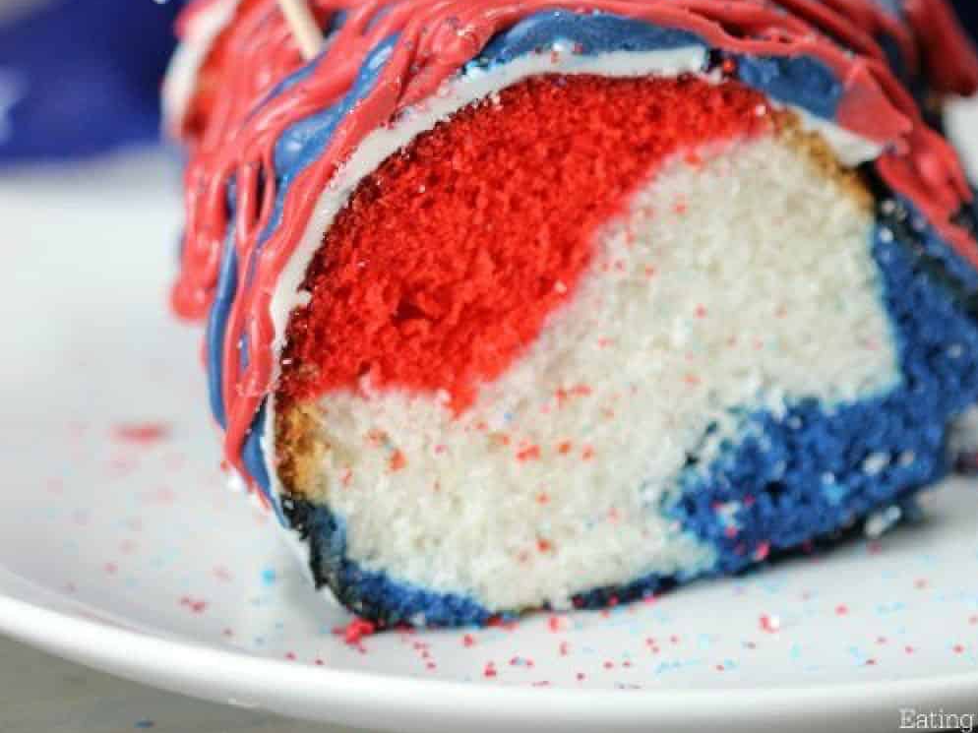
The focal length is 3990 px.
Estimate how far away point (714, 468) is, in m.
0.456
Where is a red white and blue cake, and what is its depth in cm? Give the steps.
Pixel: (582, 226)
Endpoints: (179, 304), (958, 162)
Size in pixels = √((958 - 179)² + (304 - 162)²) = 792 px
Real size ≈ 8.9 cm
Distance from the camera = focal length · real size / size in pixels = 3990 · 8.9 / 792 = 44.8 cm
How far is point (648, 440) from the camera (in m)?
0.454
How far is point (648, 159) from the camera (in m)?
0.445
